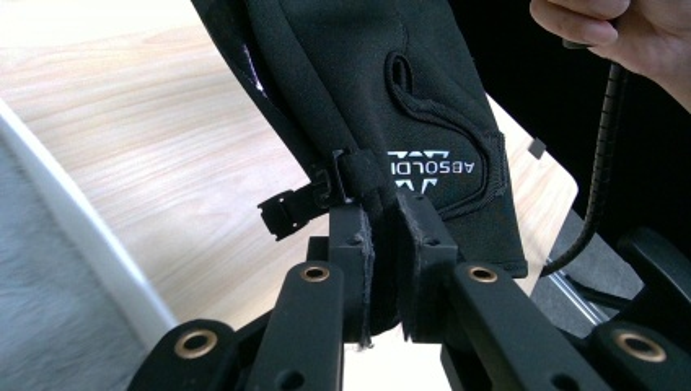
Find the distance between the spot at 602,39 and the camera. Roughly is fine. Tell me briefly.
Relative to the camera, the spot at 602,39 sits at a depth of 7 in.

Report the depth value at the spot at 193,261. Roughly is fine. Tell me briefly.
The spot at 193,261 appears at a camera distance of 9 in.

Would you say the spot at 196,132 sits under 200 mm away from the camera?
no

